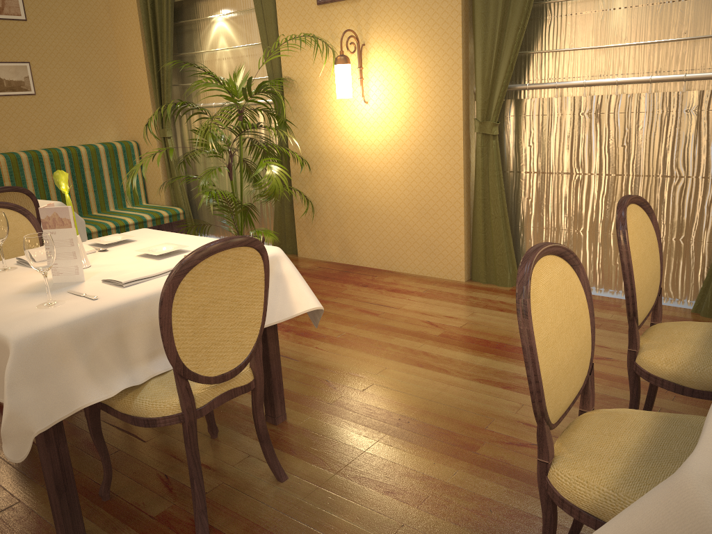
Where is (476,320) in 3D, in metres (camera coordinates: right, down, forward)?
(0.72, 0.32, 3.69)

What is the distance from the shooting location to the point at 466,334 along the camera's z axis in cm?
349

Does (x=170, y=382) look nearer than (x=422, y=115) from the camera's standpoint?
Yes

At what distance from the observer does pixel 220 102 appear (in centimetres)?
591

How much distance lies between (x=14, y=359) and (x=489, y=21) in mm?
3349

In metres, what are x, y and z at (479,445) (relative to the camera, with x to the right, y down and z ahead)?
(0.48, 0.69, 2.40)

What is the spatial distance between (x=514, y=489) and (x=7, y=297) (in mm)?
1843

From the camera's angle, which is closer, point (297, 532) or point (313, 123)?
point (297, 532)

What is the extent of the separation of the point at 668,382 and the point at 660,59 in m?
2.34

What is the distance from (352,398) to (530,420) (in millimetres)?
796

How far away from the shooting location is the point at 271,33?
198 inches

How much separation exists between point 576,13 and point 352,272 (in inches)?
92.9

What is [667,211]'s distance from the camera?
3659mm

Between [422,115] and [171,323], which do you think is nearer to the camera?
[171,323]

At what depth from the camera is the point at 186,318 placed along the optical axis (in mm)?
1825

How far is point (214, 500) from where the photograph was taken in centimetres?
217

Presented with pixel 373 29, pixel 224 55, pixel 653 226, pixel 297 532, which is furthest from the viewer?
pixel 224 55

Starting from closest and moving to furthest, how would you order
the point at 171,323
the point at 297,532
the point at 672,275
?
the point at 171,323, the point at 297,532, the point at 672,275

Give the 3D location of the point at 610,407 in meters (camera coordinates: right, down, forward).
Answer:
(1.08, 0.60, 2.62)

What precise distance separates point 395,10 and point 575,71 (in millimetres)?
1294

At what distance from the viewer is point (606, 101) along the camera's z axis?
12.2 feet

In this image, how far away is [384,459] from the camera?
234cm

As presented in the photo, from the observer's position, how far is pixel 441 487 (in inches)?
85.0
